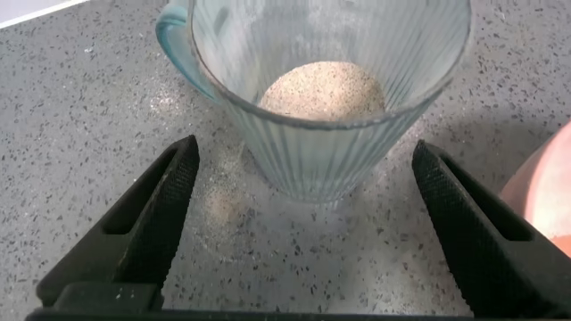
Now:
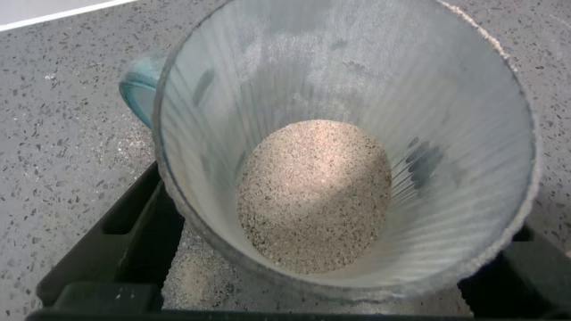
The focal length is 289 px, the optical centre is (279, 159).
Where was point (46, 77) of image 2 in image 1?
[86, 50]
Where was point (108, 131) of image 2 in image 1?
[141, 92]
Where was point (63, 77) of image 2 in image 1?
[99, 49]
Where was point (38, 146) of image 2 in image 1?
[85, 107]
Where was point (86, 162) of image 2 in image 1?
[124, 118]
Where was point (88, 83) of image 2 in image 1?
[121, 53]
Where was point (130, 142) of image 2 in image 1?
[160, 99]
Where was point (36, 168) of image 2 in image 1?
[85, 125]
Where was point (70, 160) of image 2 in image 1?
[112, 117]
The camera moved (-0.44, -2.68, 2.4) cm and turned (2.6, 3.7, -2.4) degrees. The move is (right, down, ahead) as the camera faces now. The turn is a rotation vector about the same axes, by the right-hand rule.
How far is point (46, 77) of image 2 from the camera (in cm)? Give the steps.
Match in image 1: (86, 50)
Lens distortion: small
Without the rotation = (86, 50) rotated by (-2.6, -3.7, 2.4) degrees = (66, 52)
Shift in y = 52 - 77 = -25 px
Pixels from centre = 52 - 159 = -107 px
Depth = (focal length * move down - pixels from centre * move ahead) / shift = (289 * (-2.68) - (-107) * 2.4) / (-25) = (-774.52 - (-256.8)) / (-25) = -517.72 / (-25) = 20.7 cm
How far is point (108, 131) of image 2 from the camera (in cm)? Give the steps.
Match in image 1: (141, 92)
Lens distortion: small
Without the rotation = (141, 92) rotated by (-2.6, -3.7, 2.4) degrees = (122, 97)
Shift in y = 97 - 131 = -34 px
Pixels from centre = 97 - 159 = -62 px
Depth = (focal length * move down - pixels from centre * move ahead) / shift = (289 * (-2.68) - (-62) * 2.4) / (-34) = (-774.52 - (-148.8)) / (-34) = -625.72 / (-34) = 18.4 cm
